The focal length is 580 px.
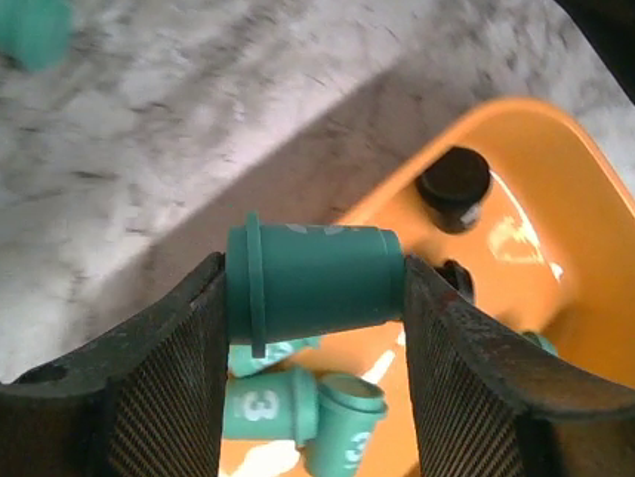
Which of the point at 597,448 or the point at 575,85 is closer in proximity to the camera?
the point at 597,448

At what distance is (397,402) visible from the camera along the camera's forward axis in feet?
1.01

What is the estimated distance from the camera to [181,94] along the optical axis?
27.7 centimetres

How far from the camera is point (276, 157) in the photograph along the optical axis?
0.954 ft

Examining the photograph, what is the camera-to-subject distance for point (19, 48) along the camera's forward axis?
9.06 inches

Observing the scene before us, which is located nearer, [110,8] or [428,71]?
[110,8]

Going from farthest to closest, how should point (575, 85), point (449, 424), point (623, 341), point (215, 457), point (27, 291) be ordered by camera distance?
point (575, 85)
point (623, 341)
point (27, 291)
point (215, 457)
point (449, 424)

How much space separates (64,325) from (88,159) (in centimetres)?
7.5

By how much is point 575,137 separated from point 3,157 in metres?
0.26

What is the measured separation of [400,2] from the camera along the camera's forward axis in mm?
313

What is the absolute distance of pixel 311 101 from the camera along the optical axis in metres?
0.30

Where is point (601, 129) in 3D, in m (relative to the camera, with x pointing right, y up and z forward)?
(0.177, 0.068, 0.353)

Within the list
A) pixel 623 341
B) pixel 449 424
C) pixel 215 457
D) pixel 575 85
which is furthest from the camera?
pixel 575 85

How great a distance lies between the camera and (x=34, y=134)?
258 mm

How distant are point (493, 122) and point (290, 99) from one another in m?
0.10

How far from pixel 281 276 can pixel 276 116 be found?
167mm

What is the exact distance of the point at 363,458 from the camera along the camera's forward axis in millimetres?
301

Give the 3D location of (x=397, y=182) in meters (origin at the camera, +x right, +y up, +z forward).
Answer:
(0.033, 0.023, 0.237)

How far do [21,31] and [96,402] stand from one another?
8.45 inches

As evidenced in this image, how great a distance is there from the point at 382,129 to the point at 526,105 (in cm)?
7.8

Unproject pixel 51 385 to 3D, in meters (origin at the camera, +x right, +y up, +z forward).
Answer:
(-0.032, -0.018, 0.072)

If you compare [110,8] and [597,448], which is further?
[110,8]

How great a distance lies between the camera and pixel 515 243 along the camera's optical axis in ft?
1.07
